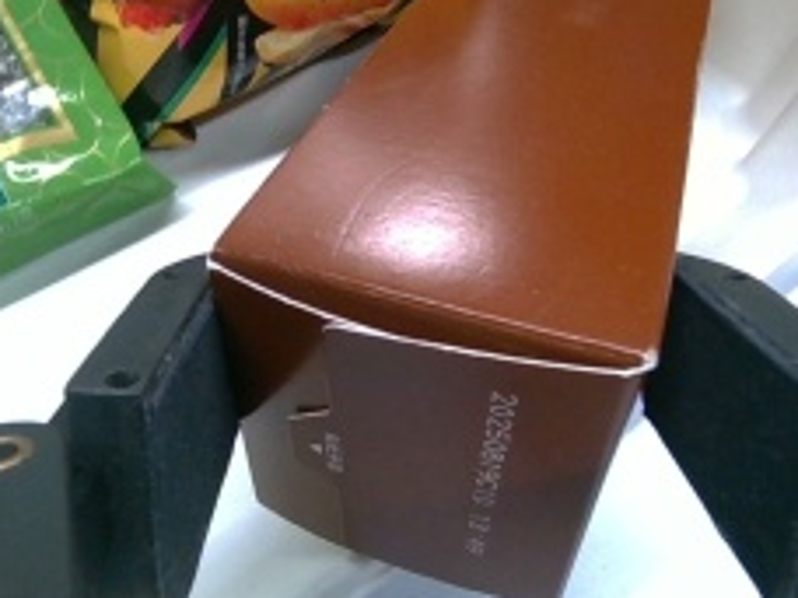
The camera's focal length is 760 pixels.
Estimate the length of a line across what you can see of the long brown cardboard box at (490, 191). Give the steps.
True span ≈ 4.6 cm
Endpoints: (300, 140), (675, 242)
Span in pixels = √((675 − 300)² + (242 − 140)²) = 389 px
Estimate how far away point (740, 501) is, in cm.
7.9
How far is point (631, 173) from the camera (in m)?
0.090
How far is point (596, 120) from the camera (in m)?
0.097
